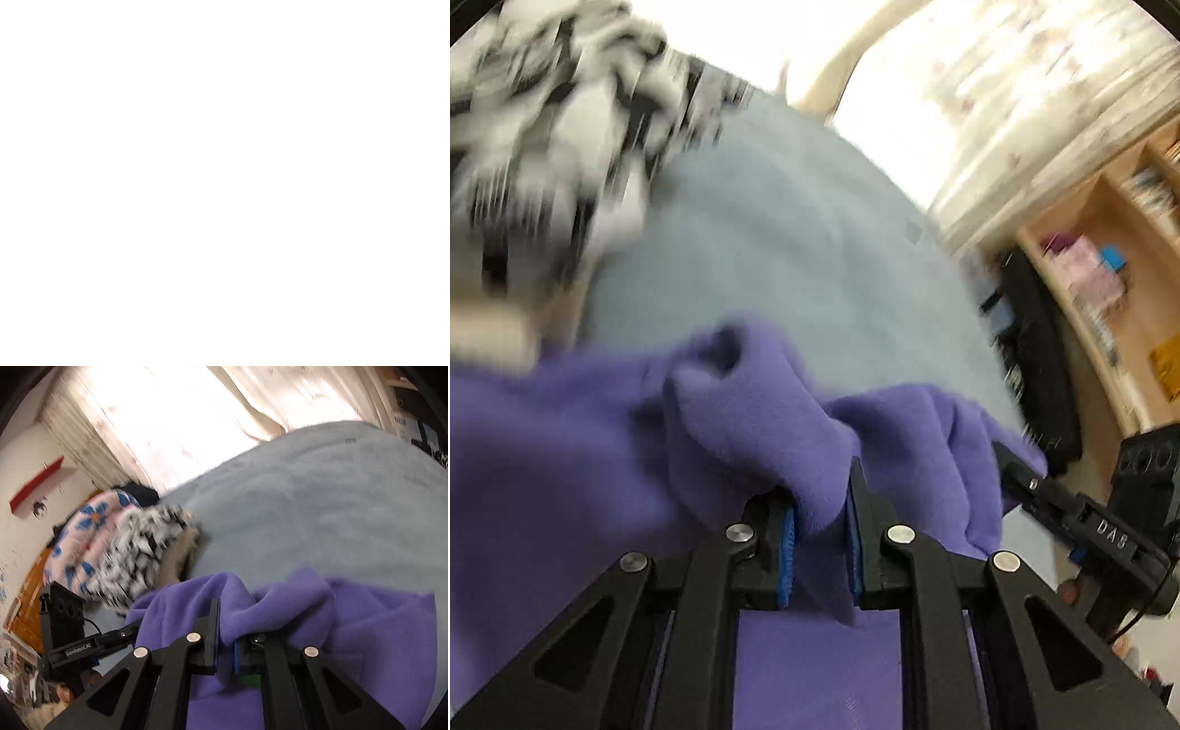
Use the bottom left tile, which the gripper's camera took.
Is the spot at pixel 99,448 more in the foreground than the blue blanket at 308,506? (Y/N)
N

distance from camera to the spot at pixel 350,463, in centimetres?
approx. 30.7 centimetres

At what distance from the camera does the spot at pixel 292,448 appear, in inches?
approx. 21.3 inches

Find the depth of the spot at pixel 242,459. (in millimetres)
approx. 747 millimetres

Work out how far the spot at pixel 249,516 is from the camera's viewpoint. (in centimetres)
approx. 40.3 centimetres

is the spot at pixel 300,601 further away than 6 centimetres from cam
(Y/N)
Y

